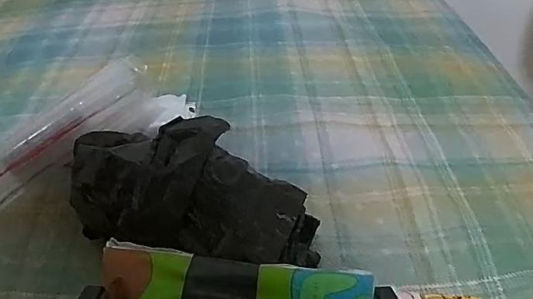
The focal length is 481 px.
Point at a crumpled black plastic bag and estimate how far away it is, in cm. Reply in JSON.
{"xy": [187, 183], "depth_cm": 16.5}
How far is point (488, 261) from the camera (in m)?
0.171
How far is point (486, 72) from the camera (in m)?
0.285
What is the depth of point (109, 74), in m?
0.201
